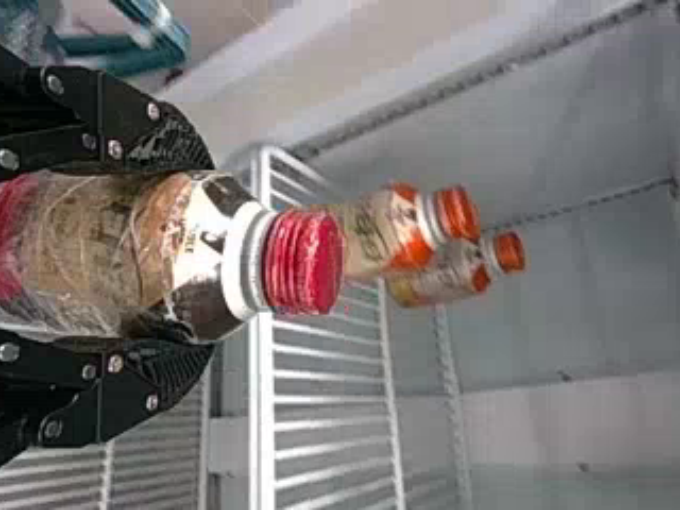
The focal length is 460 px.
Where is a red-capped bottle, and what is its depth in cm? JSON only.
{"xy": [113, 251], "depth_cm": 15.1}
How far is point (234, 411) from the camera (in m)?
0.791
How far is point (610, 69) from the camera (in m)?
0.317
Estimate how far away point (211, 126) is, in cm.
35.0
